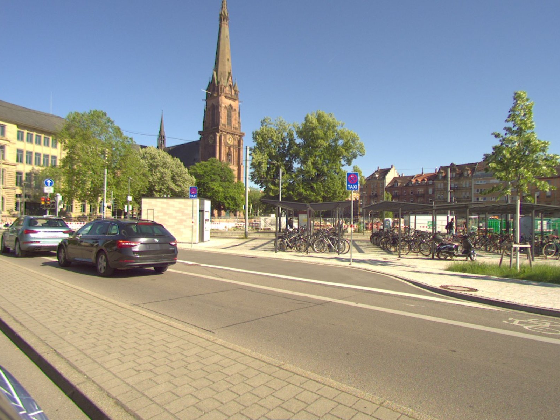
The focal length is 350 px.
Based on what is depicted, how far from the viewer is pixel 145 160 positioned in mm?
73967

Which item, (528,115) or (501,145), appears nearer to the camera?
(528,115)

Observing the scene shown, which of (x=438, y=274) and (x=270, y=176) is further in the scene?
(x=270, y=176)

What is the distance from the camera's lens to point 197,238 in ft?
73.1

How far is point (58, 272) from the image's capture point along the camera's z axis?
9708mm

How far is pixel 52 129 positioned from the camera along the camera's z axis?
7785 cm

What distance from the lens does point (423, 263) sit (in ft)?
47.0

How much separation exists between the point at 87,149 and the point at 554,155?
215ft

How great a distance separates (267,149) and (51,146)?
1903 inches

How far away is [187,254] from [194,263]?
355 centimetres

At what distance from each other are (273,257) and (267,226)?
33.4 m

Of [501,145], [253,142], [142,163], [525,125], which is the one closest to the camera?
[525,125]

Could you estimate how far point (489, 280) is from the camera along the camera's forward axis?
31.1ft

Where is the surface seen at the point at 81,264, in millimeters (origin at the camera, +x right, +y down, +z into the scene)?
(-5605, 1494, 9916)

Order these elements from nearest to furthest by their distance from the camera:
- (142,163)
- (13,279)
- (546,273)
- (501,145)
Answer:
(13,279), (546,273), (501,145), (142,163)

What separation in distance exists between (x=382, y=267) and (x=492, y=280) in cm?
339

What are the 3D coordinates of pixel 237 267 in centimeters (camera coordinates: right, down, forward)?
(-139, 187, 1160)

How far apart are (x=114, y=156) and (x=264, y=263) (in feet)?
190

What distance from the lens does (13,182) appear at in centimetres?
6779

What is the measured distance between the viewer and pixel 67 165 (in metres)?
62.2

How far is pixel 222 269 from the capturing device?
11366mm

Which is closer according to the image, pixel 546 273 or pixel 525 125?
pixel 546 273

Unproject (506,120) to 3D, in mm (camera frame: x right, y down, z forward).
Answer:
(7485, -2867, 11438)
